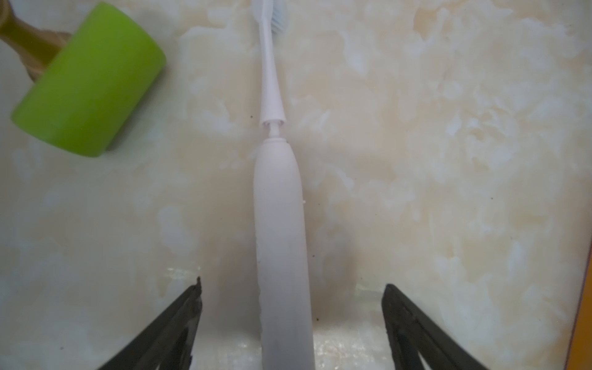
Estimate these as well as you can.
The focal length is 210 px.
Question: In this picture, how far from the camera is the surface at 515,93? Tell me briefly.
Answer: Somewhere near 132 mm.

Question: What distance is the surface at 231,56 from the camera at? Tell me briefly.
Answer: Maybe 116 mm.

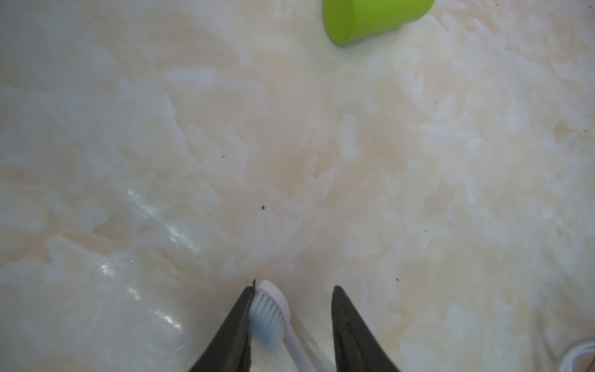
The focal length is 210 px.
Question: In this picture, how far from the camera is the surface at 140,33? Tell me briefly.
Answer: Somewhere near 98 mm.

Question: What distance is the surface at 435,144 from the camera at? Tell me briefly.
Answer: Maybe 134 mm.

